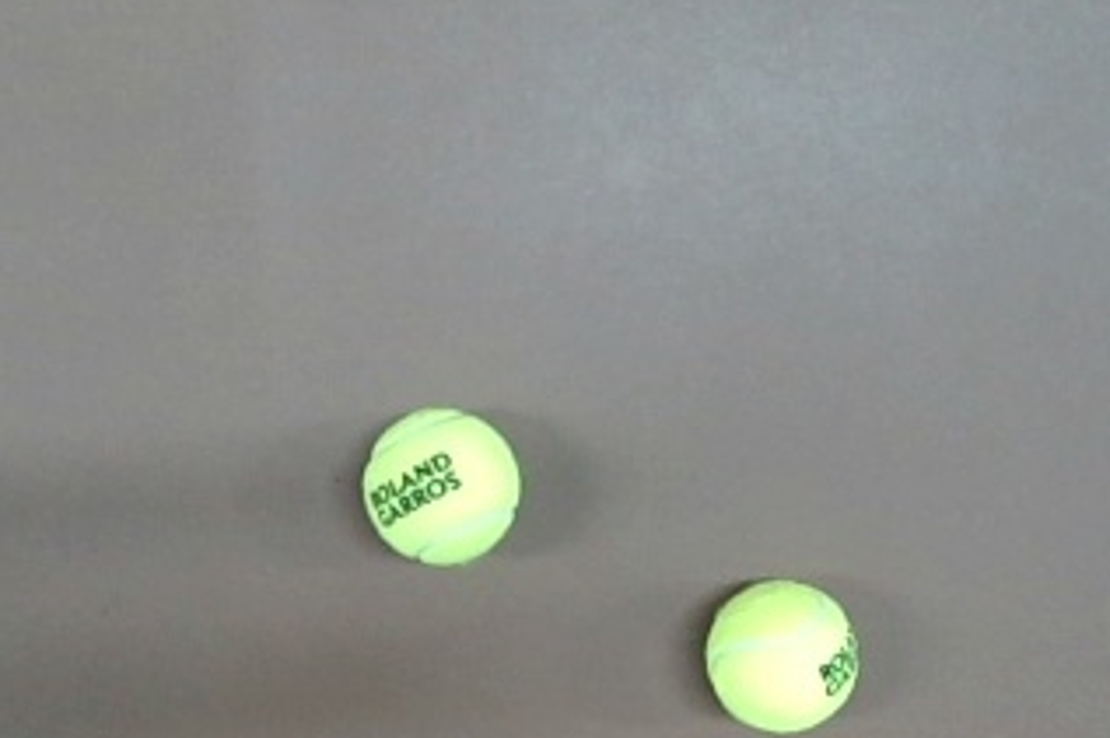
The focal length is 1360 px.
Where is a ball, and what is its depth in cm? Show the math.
Position in the image: (442, 466)
Edges: (386, 431), (495, 540)
Span in pixels = sqrt((495 - 386)**2 + (540 - 431)**2) = 154 px
Real span ~ 6.8 cm
Distance = focal length * real span / span in pixels = 1360 * 6.8 / 154 = 60.1 cm
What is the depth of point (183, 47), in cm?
60.4
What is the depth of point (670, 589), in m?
0.647
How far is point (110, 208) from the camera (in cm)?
61.7
